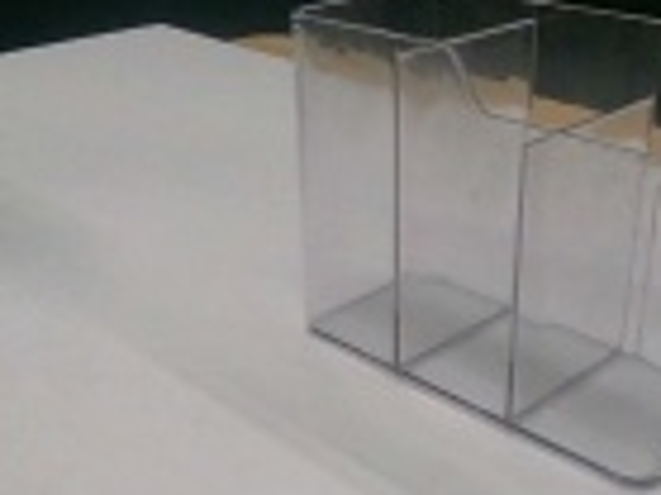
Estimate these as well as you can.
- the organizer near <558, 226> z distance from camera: 24.3 centimeters
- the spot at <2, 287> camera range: 37.0 centimeters
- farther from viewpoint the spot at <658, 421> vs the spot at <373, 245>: the spot at <373, 245>
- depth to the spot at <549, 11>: 29.6 centimeters
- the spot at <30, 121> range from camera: 55.5 centimeters
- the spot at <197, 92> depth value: 59.5 centimeters
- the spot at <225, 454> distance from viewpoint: 27.3 centimeters
